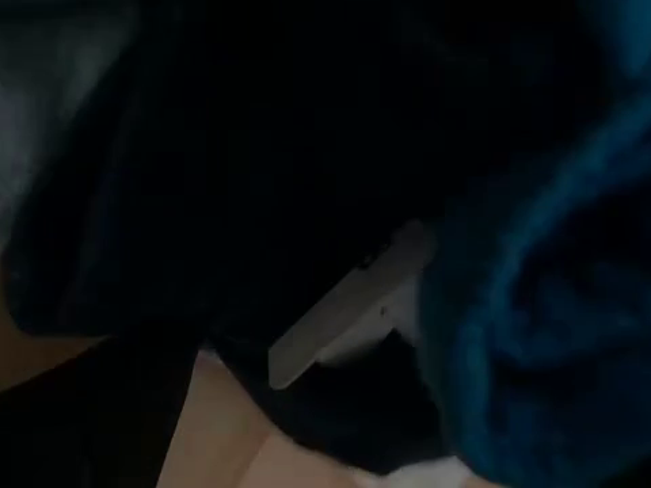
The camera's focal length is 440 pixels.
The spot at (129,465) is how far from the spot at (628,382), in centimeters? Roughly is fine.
8 centimeters
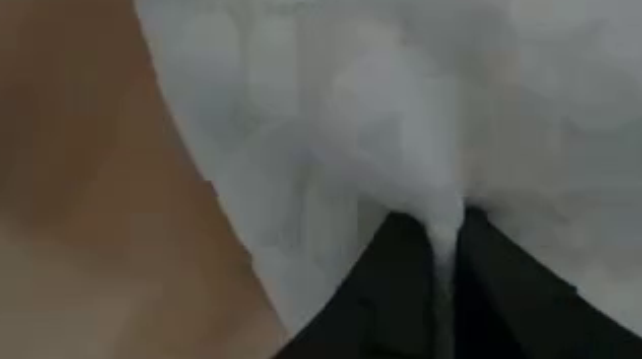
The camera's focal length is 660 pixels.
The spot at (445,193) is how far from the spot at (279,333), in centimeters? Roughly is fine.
5 centimeters
